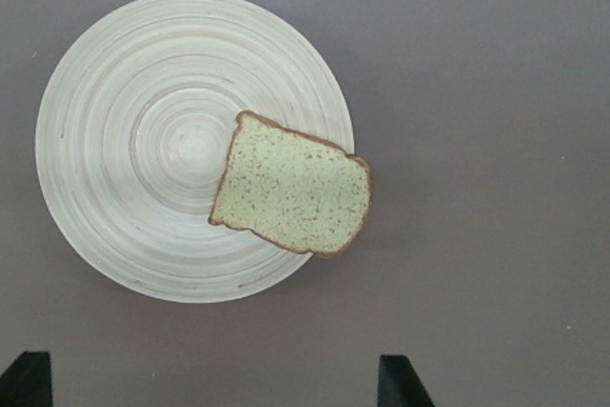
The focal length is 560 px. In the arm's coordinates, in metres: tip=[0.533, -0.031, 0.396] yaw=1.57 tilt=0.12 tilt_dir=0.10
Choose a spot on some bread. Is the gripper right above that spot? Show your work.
Bread: pixel (292, 189)
Going straight down, the gripper lands at: (237, 140)
Offset right in the picture: about 0.050 m
Offset up in the picture: about -0.044 m
Picture right, in the arm's axes = (cos(yaw), sin(yaw)) = (cos(1.57), sin(1.57)) = (0.001, 1.000)
Picture up, in the arm's axes = (-sin(yaw), cos(yaw)) = (-1.000, 0.001)
Move = offset right * picture right + offset up * picture up = 0.050 * (0.001, 1.000) + (-0.044) * (-1.000, 0.001) = (0.044, 0.050) m
Goal = tip + move = (0.533, -0.031) + (0.044, 0.050) = (0.577, 0.019) m
Length of the move = sqrt(0.044^2 + 0.050^2) = 0.067 m
Lined up (within 0.02 m)? 0.067 >= 0.02, so no
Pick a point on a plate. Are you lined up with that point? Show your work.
Plate: pixel (145, 96)
Going straight down, the gripper lands at: (237, 140)
Offset right in the picture: about -0.089 m
Offset up in the picture: about 0.042 m
Picture right, in the arm's axes = (cos(yaw), sin(yaw)) = (cos(1.57), sin(1.57)) = (0.001, 1.000)
Picture up, in the arm's axes = (-sin(yaw), cos(yaw)) = (-1.000, 0.001)
Move = offset right * picture right + offset up * picture up = -0.089 * (0.001, 1.000) + 0.042 * (-1.000, 0.001) = (-0.042, -0.089) m
Goal = tip + move = (0.533, -0.031) + (-0.042, -0.089) = (0.491, -0.120) m
Length of the move = sqrt((-0.042)^2 + (-0.089)^2) = 0.098 m
Lined up (within 0.02 m)? 0.098 >= 0.02, so no
